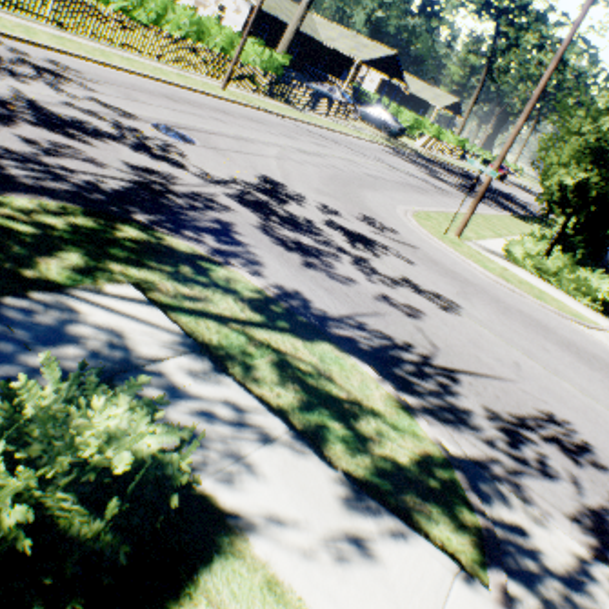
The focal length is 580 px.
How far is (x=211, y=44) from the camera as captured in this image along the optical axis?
30057 millimetres

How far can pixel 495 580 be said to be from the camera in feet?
15.9

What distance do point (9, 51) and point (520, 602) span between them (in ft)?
47.0

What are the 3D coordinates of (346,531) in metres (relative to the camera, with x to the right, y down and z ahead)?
(0.31, 1.59, 4.55)

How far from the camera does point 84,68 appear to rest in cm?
1513

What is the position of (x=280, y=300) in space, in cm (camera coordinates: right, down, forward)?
(-30, -9, 749)

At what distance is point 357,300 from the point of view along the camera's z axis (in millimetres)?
9074

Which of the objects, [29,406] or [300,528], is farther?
[300,528]

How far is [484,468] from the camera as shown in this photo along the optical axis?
6.42m

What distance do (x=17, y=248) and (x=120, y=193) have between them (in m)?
2.88

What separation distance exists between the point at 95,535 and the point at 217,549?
957 mm

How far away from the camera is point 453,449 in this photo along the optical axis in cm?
645

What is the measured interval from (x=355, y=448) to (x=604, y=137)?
13.6 meters

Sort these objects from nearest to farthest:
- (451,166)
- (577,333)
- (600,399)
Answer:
(600,399) < (577,333) < (451,166)

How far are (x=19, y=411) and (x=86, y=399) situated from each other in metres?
0.56

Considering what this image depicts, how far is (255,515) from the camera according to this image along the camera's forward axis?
4.27m

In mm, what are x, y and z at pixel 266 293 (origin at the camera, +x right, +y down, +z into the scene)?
(-482, -181, 7484)

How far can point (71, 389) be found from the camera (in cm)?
353

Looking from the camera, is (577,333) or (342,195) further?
(342,195)

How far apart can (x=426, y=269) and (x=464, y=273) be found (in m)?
1.88

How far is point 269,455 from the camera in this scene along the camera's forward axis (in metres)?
4.86

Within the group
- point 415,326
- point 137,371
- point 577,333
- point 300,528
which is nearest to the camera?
point 300,528

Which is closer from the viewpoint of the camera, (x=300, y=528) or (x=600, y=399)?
(x=300, y=528)
